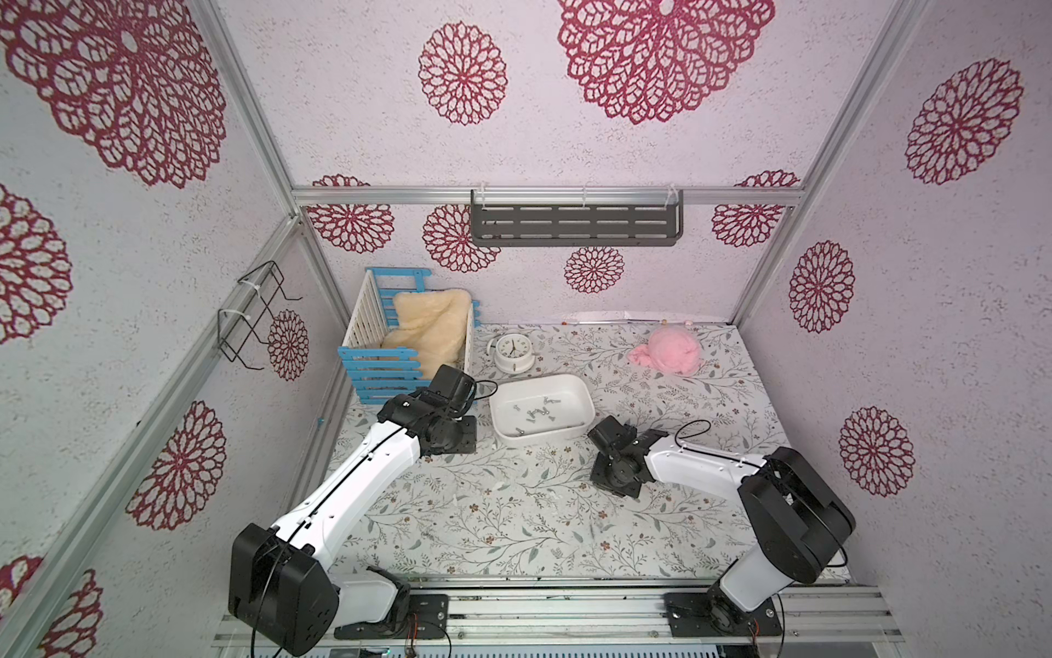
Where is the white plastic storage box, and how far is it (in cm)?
(524, 410), 104.2 cm
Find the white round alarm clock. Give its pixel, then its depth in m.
(511, 352), 1.116 m
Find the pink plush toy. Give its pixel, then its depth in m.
(673, 349), 1.073 m
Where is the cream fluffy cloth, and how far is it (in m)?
(434, 323), 1.111 m
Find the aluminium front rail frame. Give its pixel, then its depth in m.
(584, 616), 0.767 m
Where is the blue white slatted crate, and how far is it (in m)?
(373, 368), 1.098 m
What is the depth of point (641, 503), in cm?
89.5
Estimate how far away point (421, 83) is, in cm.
79.6
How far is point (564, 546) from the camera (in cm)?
83.6
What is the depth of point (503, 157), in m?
0.909
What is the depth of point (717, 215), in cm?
102.0
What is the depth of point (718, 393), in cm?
108.5
